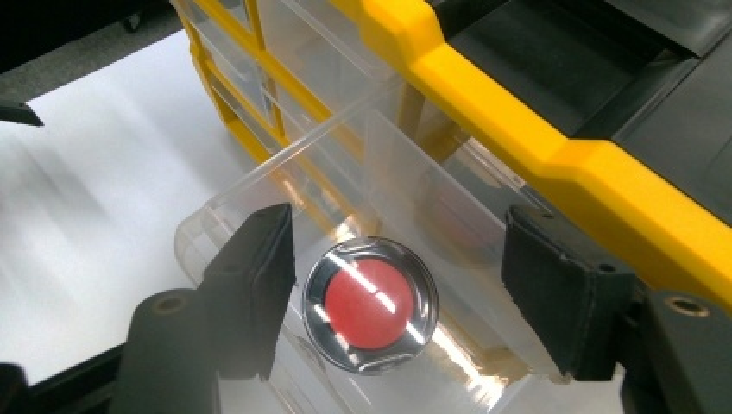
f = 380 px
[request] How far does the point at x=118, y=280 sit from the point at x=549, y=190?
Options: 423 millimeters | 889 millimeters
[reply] 423 millimeters
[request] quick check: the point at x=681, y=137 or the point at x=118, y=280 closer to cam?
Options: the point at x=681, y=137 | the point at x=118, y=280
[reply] the point at x=681, y=137
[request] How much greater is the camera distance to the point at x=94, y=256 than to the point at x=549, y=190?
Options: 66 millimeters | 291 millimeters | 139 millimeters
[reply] 291 millimeters
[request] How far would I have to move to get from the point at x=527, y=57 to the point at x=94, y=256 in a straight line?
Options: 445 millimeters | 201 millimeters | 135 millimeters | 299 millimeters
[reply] 445 millimeters
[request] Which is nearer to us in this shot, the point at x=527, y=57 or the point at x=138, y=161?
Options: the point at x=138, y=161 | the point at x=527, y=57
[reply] the point at x=527, y=57
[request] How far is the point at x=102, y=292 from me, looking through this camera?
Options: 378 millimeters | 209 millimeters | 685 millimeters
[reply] 378 millimeters
